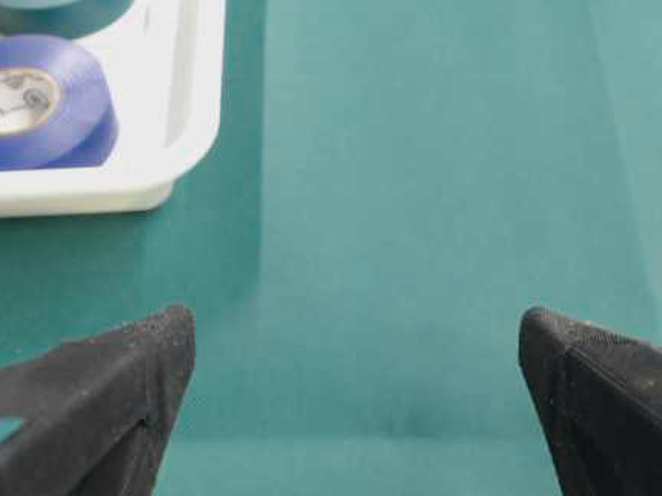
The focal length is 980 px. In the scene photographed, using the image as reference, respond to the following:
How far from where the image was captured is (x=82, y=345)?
13.4 cm

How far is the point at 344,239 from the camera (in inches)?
13.98

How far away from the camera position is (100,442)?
12.0 centimetres

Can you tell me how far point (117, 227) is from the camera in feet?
1.189

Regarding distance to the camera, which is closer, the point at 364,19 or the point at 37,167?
the point at 37,167

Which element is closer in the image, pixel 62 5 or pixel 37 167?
pixel 37 167

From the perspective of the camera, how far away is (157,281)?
0.346 meters

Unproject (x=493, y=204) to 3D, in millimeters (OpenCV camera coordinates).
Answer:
(60, -16, 363)

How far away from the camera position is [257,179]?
1.229 feet

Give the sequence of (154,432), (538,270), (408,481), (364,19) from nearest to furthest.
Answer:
(154,432) < (408,481) < (538,270) < (364,19)

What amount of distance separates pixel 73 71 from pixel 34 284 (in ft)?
0.297

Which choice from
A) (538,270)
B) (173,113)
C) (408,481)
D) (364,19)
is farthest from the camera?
(364,19)

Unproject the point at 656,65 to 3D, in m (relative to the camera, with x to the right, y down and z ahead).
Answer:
(0.134, -0.075, 0.407)

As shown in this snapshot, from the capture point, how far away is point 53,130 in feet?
1.202

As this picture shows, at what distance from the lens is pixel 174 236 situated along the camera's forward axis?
35.9cm

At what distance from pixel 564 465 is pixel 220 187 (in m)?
0.248

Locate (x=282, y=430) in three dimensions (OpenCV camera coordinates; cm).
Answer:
(-1.5, 5.7, 30.7)

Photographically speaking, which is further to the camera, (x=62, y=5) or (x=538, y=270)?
(x=62, y=5)

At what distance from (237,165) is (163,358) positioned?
9.42 inches

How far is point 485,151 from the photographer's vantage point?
38.0 centimetres

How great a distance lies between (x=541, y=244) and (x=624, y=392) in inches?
9.35

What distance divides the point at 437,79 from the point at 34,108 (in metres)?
0.165
